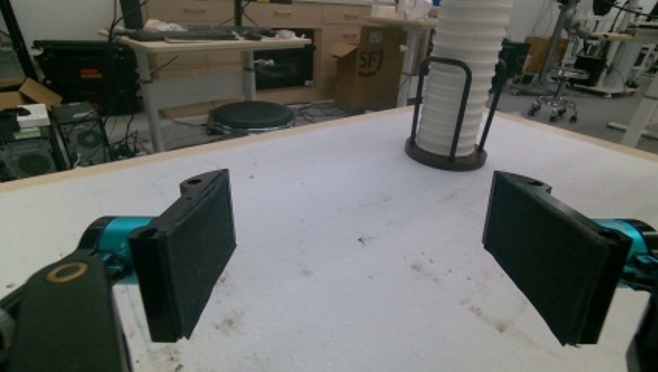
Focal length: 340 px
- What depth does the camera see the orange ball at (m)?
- This photo doesn't show any orange ball.
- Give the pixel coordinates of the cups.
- (470,37)
